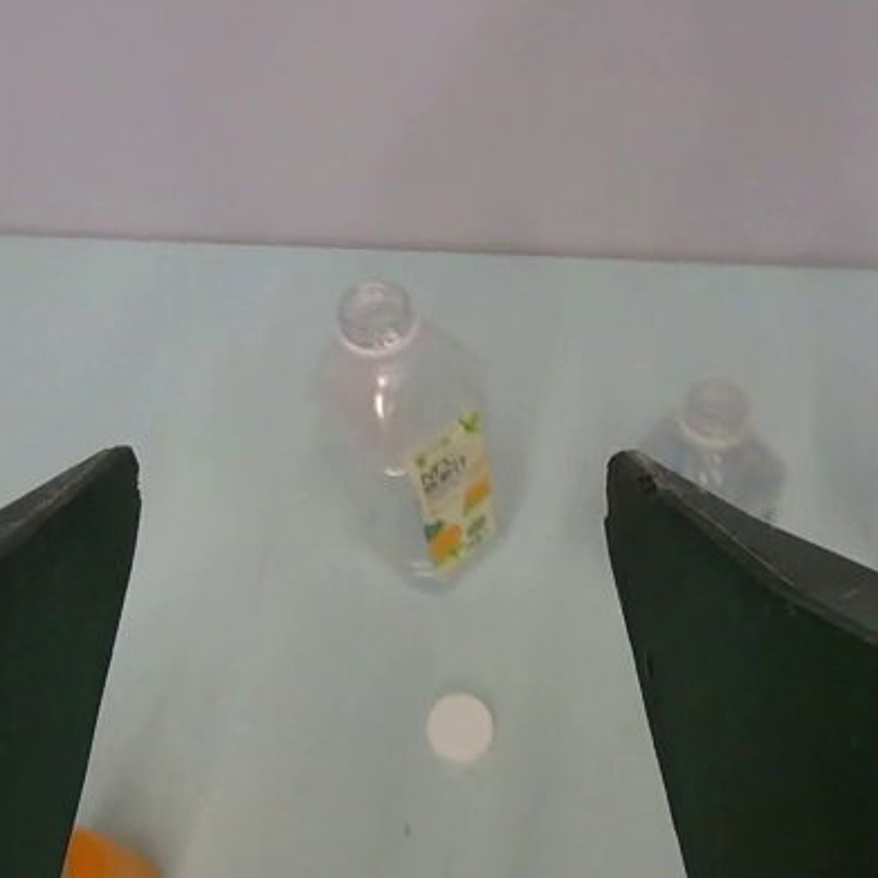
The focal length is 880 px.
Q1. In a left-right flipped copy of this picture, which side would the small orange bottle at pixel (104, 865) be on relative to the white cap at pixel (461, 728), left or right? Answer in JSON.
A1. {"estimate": "right"}

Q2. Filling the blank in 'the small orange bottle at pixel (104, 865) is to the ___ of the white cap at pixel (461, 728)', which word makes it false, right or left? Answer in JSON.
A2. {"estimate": "right"}

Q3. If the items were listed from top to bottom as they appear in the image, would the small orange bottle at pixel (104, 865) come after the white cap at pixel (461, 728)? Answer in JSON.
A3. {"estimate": "yes"}

